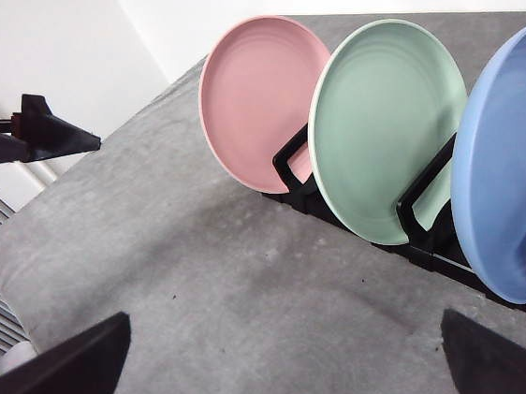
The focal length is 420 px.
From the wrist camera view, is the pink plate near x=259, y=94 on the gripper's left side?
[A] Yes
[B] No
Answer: A
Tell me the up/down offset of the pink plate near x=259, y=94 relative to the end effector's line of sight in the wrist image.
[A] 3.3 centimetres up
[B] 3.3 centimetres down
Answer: A
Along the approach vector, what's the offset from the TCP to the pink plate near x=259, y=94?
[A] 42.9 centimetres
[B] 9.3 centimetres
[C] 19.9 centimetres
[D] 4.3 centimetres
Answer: A
